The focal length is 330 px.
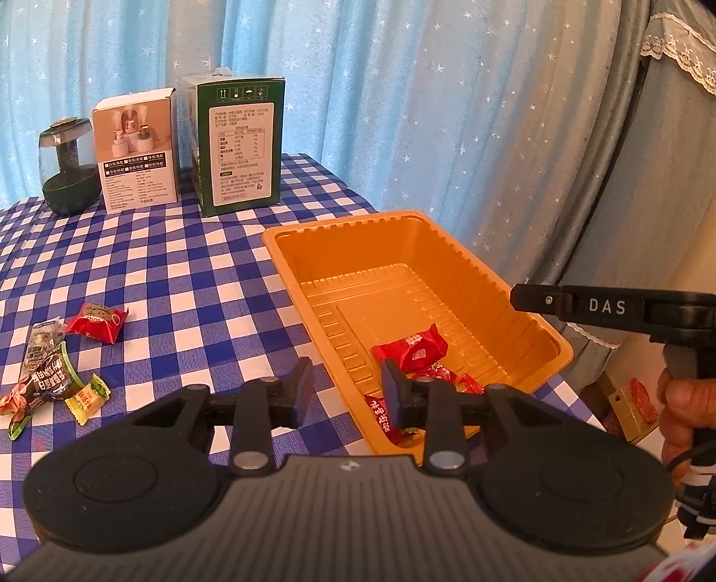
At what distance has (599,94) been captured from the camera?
27.42 inches

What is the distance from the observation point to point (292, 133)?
0.72 m

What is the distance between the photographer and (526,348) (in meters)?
0.30

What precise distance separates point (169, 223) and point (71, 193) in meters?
0.22

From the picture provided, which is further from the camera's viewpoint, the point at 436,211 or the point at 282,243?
the point at 436,211

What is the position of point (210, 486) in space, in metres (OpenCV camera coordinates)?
(-0.025, 0.037, 0.049)

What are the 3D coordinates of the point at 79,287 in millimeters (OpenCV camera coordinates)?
(-331, 5, 312)

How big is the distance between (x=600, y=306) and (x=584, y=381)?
4.251 ft

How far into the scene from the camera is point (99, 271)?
0.34m

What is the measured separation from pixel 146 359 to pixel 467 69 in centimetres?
89.6

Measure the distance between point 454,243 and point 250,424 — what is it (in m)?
0.35

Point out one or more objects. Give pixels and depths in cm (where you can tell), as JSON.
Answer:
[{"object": "orange plastic tray", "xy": [447, 250], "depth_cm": 38.2}, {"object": "yellow-green candy", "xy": [87, 399], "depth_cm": 21.0}, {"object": "white box", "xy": [136, 152], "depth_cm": 41.8}, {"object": "green box", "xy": [239, 143], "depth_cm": 42.5}, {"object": "dark glass jar", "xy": [69, 168]}, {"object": "red packet", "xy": [95, 322], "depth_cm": 25.6}]

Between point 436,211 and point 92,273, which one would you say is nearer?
point 92,273

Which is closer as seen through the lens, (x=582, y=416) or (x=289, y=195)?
(x=582, y=416)

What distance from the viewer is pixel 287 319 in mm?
338

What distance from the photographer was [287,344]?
31.3cm

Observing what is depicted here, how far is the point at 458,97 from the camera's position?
73.6cm

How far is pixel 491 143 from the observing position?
0.89m
